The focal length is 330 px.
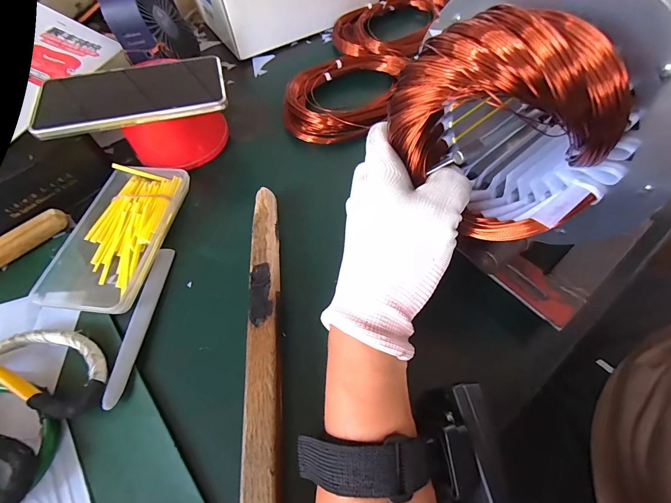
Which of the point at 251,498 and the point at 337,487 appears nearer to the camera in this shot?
the point at 337,487

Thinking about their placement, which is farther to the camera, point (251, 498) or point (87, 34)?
point (87, 34)

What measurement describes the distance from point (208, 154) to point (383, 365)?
0.964 feet

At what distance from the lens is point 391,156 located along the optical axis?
0.20 m

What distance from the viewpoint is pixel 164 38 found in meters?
0.39

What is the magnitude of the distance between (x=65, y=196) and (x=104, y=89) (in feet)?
0.37

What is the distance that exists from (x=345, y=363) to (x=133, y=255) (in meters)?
0.22

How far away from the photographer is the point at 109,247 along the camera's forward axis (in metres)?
0.30

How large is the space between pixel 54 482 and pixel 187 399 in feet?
0.30

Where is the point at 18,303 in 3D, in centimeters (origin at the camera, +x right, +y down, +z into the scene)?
(-26.5, 4.3, 27.4)

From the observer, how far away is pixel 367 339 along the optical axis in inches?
6.62

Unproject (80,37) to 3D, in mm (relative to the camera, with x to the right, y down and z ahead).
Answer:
(-280, -234, 360)

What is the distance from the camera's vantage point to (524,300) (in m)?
0.23

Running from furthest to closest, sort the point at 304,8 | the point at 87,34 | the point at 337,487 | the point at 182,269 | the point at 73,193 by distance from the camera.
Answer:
1. the point at 304,8
2. the point at 87,34
3. the point at 73,193
4. the point at 182,269
5. the point at 337,487

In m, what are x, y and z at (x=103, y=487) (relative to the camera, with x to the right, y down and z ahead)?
(-0.153, 0.155, 0.216)

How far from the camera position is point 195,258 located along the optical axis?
0.986 ft

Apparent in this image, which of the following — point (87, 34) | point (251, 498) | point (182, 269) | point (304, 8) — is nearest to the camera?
point (251, 498)

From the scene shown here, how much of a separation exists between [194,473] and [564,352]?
0.28m

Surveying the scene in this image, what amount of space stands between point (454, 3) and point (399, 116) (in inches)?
2.31

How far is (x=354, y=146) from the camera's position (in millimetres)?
374

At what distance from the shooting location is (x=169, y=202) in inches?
12.30

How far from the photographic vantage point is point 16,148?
0.918 ft
